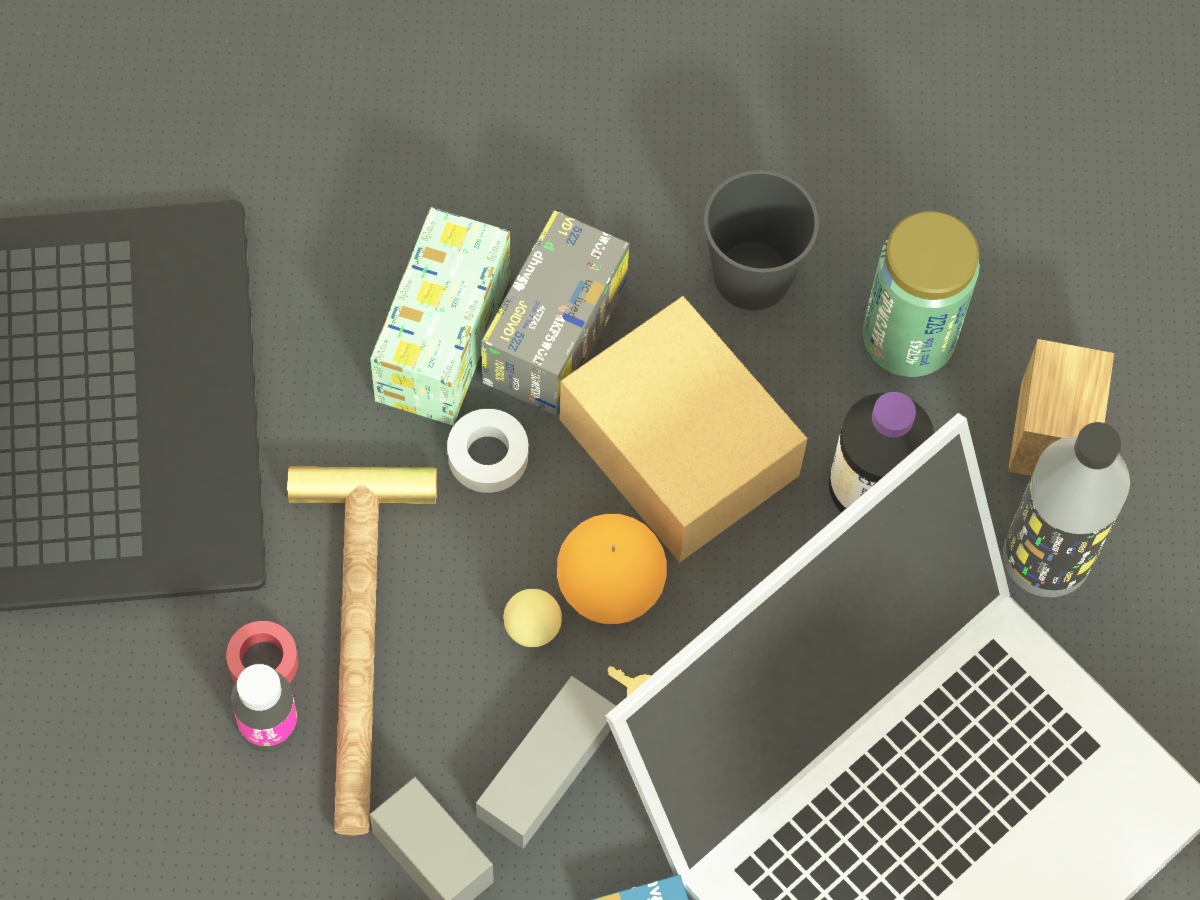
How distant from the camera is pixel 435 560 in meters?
2.19

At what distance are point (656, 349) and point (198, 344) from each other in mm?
355

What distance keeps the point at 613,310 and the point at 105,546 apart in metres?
0.43

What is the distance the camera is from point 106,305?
2.25 meters

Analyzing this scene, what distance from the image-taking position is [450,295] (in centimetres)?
218.9

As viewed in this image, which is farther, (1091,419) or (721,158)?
(721,158)

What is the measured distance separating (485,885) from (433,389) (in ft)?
1.22

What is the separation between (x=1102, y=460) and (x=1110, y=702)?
232mm

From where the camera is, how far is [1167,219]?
91.29 inches

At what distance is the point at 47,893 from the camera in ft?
6.83

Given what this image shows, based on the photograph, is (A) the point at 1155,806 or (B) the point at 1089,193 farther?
(B) the point at 1089,193

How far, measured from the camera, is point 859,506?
2.00 metres

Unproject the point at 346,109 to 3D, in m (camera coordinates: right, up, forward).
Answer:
(-0.203, 0.272, 2.340)

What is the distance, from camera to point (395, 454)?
2.22 metres

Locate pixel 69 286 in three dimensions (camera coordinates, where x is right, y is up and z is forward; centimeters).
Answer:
(-40.9, 12.6, 225.8)

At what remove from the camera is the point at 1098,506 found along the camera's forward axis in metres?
2.04

